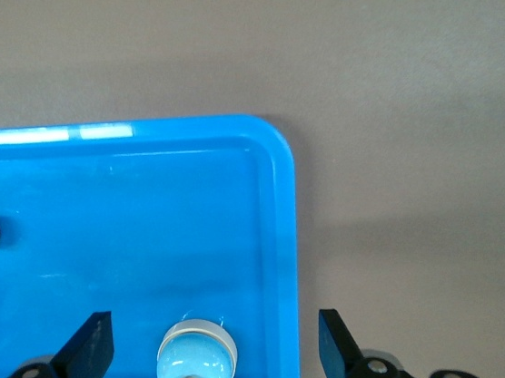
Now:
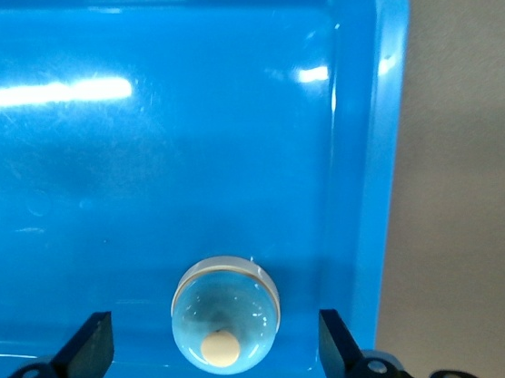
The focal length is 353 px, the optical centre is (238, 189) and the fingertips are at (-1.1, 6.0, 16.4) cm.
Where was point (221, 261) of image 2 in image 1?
[192, 324]
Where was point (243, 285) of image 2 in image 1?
[206, 344]
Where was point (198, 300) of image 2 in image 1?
[174, 354]
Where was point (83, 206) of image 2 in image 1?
[92, 281]
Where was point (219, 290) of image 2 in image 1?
[188, 347]
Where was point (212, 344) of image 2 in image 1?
out of view
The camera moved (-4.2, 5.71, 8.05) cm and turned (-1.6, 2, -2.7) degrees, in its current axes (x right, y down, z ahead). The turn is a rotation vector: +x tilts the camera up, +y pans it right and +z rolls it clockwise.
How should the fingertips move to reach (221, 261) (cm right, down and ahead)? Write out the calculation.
In image 1: (192, 324)
Lens distortion: small
With the camera's turn undone = (192, 324) rotated by (1.6, -2, 2.7) degrees = (174, 311)
Shift in y = 311 - 261 = 50 px
Pixels from centre = 311 - 189 = 122 px
Depth = (focal length * move down - pixels from centre * move ahead) / shift = (353 * 5.71 - 122 * 8.05) / 50 = (2015.63 - 982.1) / 50 = 1033.53 / 50 = 20.7 cm
Right of the camera = (x - centre x) * depth / focal length = (221 - 238) * 20.7 / 353 = -1.0 cm
Down from the camera = (y - centre y) * depth / focal length = (261 - 189) * 20.7 / 353 = 4.2 cm
From the fingertips = (right, down, depth) - fingertips = (-1.0, 4.2, 20.7) - (-1.1, 6.0, 16.4) = (0.1, -1.8, 4.3) cm
Between the fingers? no
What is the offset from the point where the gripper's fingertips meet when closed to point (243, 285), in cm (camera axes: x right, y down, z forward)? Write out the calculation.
In image 1: (206, 344)
Lens distortion: small
With the camera's turn undone = (206, 344) rotated by (1.6, -2, 2.7) degrees = (187, 331)
Shift in x = 187 - 243 = -56 px
Pixels from centre = 187 - 238 = -51 px
Depth = (focal length * move right - pixels from centre * move ahead) / shift = (353 * (-4.2) - (-51) * 8.05) / (-56) = (-1482.6 - (-410.55)) / (-56) = -1072.05 / (-56) = 19.1 cm
Right of the camera = (x - centre x) * depth / focal length = (243 - 238) * 19.1 / 353 = 0.3 cm
Down from the camera = (y - centre y) * depth / focal length = (285 - 189) * 19.1 / 353 = 5.2 cm
From the fingertips = (right, down, depth) - fingertips = (0.3, 5.2, 19.1) - (-1.1, 6.0, 16.4) = (1.4, -0.8, 2.7) cm
Between the fingers? no
